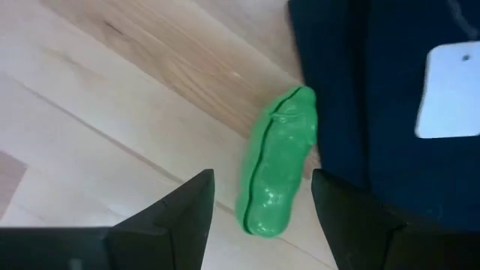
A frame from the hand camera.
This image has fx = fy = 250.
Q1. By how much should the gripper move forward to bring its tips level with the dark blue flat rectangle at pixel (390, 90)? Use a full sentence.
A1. In the gripper's forward direction, the gap from the tips to the dark blue flat rectangle at pixel (390, 90) measures 3.4 cm.

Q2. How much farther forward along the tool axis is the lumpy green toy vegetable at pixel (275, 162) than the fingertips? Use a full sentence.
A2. Along the tool axis, the lumpy green toy vegetable at pixel (275, 162) sits beyond the tool tip by 1.2 cm.

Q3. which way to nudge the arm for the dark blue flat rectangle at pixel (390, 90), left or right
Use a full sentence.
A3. With the gripper as reference, the dark blue flat rectangle at pixel (390, 90) sits to the right.

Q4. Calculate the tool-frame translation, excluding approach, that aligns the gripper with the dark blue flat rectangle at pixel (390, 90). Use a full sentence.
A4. The alignment correction needed for the dark blue flat rectangle at pixel (390, 90) in the gripper frame is 6.9 cm right and 3.3 cm up.

